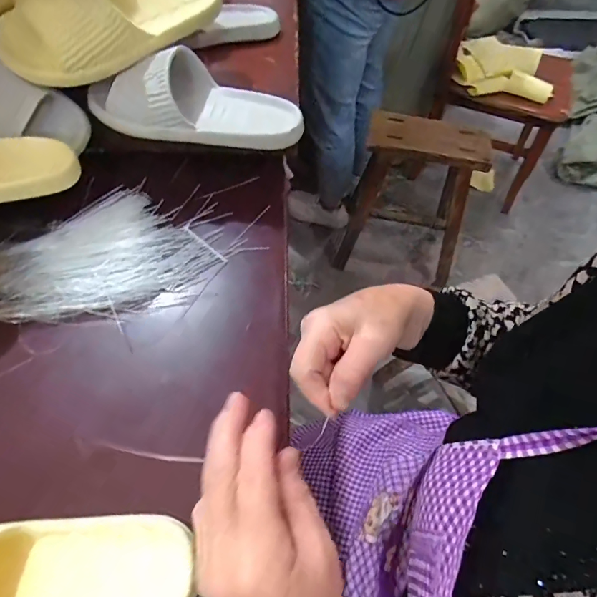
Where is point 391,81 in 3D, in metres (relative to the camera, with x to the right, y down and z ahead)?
(0.358, -0.835, 1.536)

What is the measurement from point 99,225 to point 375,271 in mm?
1123

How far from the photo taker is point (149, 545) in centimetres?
33.6

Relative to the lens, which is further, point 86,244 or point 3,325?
point 86,244

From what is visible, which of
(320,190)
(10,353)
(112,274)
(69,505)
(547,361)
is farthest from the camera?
(320,190)

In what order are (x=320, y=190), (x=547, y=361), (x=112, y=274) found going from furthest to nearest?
(x=320, y=190)
(x=112, y=274)
(x=547, y=361)

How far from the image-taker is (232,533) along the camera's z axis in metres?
0.201

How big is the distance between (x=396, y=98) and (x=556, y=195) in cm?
83.8

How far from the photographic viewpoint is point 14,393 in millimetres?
409

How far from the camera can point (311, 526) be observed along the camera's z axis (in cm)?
22.4

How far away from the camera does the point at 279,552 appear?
0.201 metres

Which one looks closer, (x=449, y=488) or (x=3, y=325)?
(x=449, y=488)

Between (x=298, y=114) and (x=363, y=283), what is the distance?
3.348 ft

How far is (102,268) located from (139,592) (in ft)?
1.020

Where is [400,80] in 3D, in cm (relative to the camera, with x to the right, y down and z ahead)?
(38.9, -82.9, 151.3)

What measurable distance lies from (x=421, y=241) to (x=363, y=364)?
1299mm

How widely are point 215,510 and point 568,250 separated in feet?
5.744

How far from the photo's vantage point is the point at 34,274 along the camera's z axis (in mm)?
462

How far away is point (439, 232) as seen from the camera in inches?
57.16

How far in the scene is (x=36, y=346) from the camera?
42.8cm

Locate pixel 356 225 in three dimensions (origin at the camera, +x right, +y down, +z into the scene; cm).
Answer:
(21.7, -27.3, 152.3)

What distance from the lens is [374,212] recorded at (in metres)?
1.406

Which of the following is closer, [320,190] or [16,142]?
[16,142]
